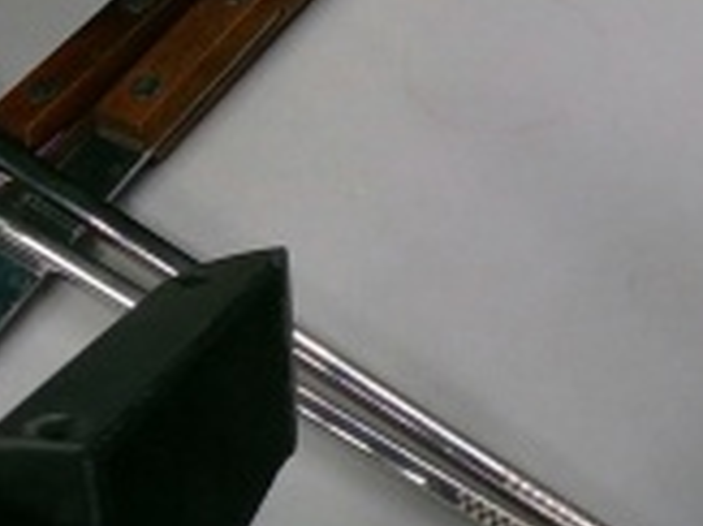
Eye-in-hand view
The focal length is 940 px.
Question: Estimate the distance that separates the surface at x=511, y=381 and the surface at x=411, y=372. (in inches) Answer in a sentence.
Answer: Measured in 3D, the distance from the surface at x=511, y=381 to the surface at x=411, y=372 is 0.6 in.

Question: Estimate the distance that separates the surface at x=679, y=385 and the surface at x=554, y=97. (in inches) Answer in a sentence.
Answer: Measured in 3D, the distance from the surface at x=679, y=385 to the surface at x=554, y=97 is 2.5 in.

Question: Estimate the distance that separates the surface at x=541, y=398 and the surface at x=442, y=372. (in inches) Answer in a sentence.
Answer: Measured in 3D, the distance from the surface at x=541, y=398 to the surface at x=442, y=372 is 0.6 in.

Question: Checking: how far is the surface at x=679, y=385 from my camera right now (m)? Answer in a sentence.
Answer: The surface at x=679, y=385 appears at a camera distance of 0.132 m.

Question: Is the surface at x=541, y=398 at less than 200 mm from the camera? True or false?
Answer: true

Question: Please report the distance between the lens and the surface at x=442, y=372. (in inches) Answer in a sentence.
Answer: The depth of the surface at x=442, y=372 is 5.6 in.

